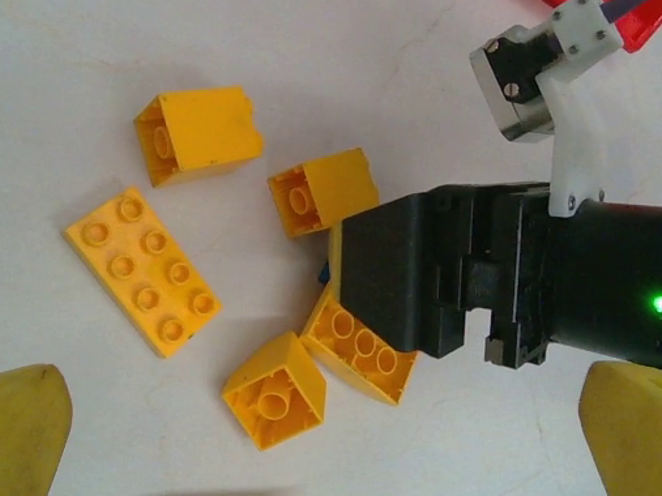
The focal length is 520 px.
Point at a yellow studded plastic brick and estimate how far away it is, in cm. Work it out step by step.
Pixel: (122, 239)
Edges: (98, 209), (191, 336)
Apparent size = √((191 - 98)² + (336 - 209)²) = 157 px
True size ≈ 6.2 cm
Distance from the camera = focal length · true size / apparent size = 520 · 6.2 / 157 = 20.5 cm
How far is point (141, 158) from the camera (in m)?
0.219
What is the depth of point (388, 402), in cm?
24.9
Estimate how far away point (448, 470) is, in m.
0.288
